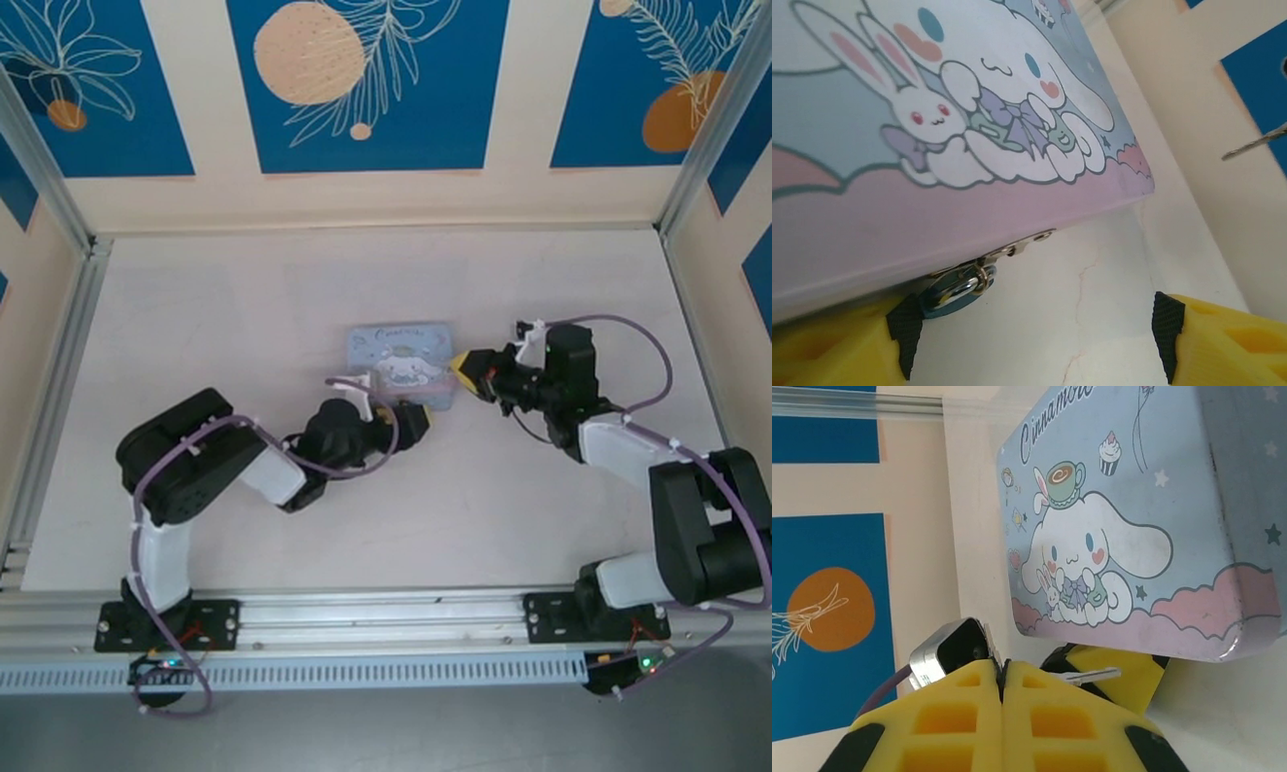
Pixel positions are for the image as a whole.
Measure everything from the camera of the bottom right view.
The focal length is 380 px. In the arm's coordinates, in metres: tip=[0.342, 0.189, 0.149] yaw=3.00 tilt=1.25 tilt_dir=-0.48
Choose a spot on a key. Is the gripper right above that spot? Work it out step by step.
Key: at (1086, 677)
Spot straight below the gripper: (1212, 645)
Offset right in the picture: about -0.096 m
Offset up in the picture: about -0.060 m
Picture right, in the arm's axes = (cos(yaw), sin(yaw)) = (cos(3.00), sin(3.00)) = (-0.990, 0.141)
Picture up, in the arm's axes = (-sin(yaw), cos(yaw)) = (-0.141, -0.990)
Move = offset right * picture right + offset up * picture up = -0.096 * (-0.990, 0.141) + (-0.060) * (-0.141, -0.990) = (0.103, 0.046) m
New position = tip + move = (0.342, 0.189) + (0.103, 0.046) = (0.445, 0.235) m
Length of the move = sqrt(0.103^2 + 0.046^2) = 0.113 m
Lined up (within 0.02 m)? 0.113 >= 0.02, so no
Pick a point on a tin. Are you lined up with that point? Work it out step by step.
Tin: at (1146, 487)
Spot straight below the gripper: (1212, 645)
Offset right in the picture: about -0.033 m
Offset up in the picture: about 0.048 m
Picture right, in the arm's axes = (cos(yaw), sin(yaw)) = (cos(3.00), sin(3.00)) = (-0.990, 0.141)
Picture up, in the arm's axes = (-sin(yaw), cos(yaw)) = (-0.141, -0.990)
Move = offset right * picture right + offset up * picture up = -0.033 * (-0.990, 0.141) + 0.048 * (-0.141, -0.990) = (0.026, -0.052) m
New position = tip + move = (0.342, 0.189) + (0.026, -0.052) = (0.368, 0.137) m
Length of the move = sqrt(0.026^2 + (-0.052)^2) = 0.058 m
Lined up (within 0.02 m)? 0.058 >= 0.02, so no
